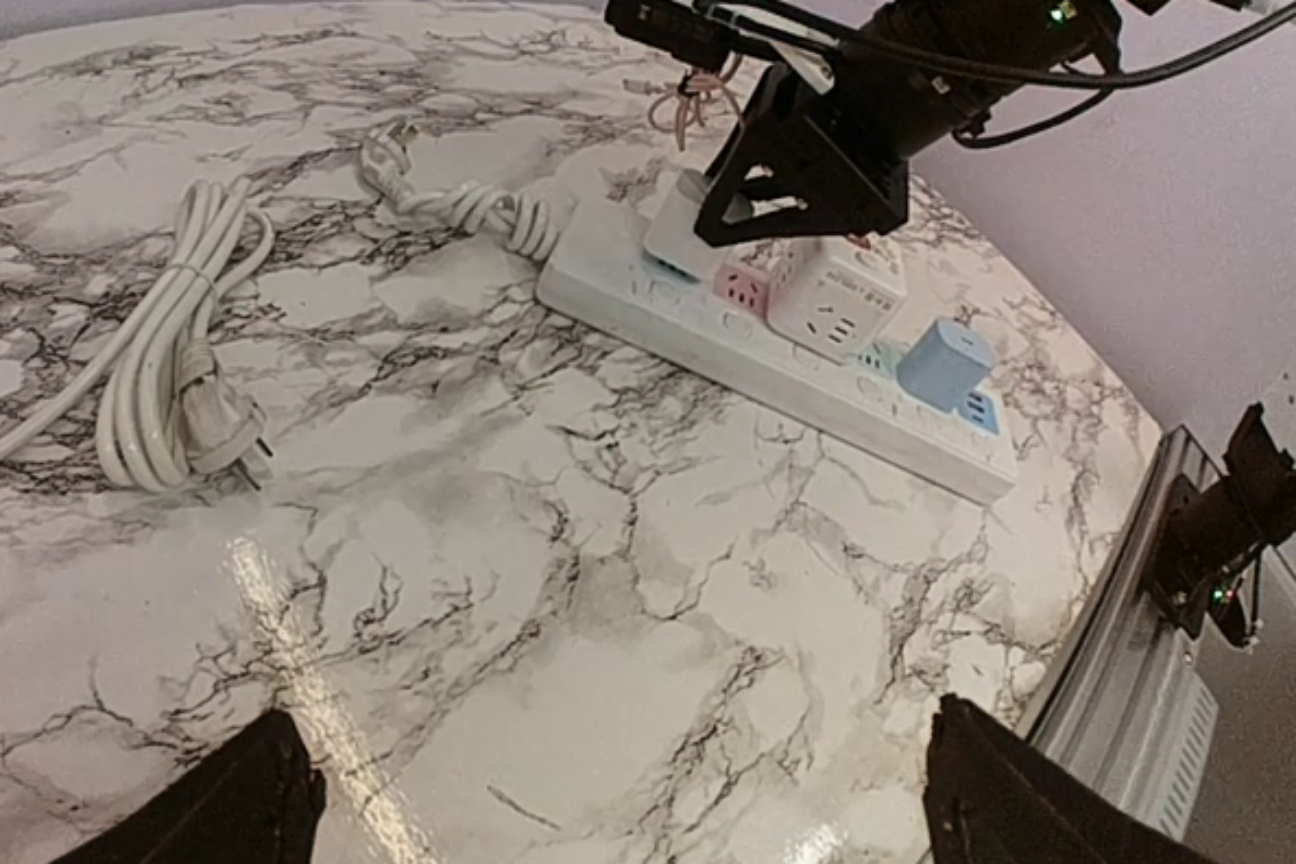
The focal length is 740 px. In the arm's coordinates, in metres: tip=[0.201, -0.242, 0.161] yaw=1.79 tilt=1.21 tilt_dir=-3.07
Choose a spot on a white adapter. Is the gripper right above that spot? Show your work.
White adapter: at (838, 289)
Where the gripper would land: (444, 852)
Offset right in the image ≈ 0.154 m
Offset up in the image ≈ 0.254 m
Image right, in the arm's axes = (cos(yaw), sin(yaw)) = (cos(1.79), sin(1.79)) = (-0.217, 0.976)
Image up, in the arm's axes = (-sin(yaw), cos(yaw)) = (-0.976, -0.217)
Move = offset right * image right + offset up * image up = 0.154 * (-0.217, 0.976) + 0.254 * (-0.976, -0.217) = (-0.281, 0.095) m
Goal = tip + move = (0.201, -0.242) + (-0.281, 0.095) = (-0.080, -0.147) m
Length of the move = sqrt((-0.281)^2 + 0.095^2) = 0.297 m
Lined up (within 0.02 m)? 0.297 >= 0.02, so no
